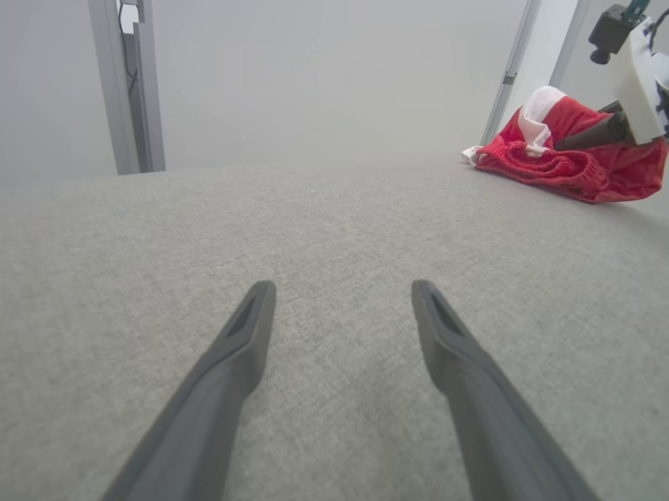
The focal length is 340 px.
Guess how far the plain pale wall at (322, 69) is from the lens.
0.621m
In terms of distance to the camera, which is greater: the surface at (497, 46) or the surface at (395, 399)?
The surface at (497, 46)
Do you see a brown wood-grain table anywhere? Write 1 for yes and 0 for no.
0
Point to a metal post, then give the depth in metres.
(120, 84), 0.466m
